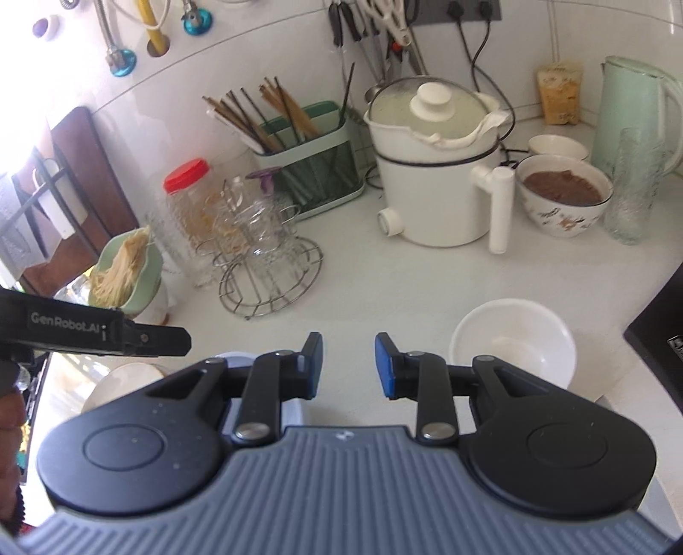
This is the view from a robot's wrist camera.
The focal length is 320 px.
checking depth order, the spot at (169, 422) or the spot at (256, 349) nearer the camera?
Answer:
the spot at (169, 422)
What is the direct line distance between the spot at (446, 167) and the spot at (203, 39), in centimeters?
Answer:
approx. 46.6 centimeters
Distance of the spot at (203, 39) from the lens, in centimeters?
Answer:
approx. 40.7 centimeters
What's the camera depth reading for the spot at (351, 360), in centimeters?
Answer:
approx. 33.0 centimeters
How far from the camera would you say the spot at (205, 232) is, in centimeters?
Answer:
approx. 45.3 centimeters
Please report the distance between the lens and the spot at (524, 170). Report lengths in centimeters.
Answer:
approx. 40.6 centimeters
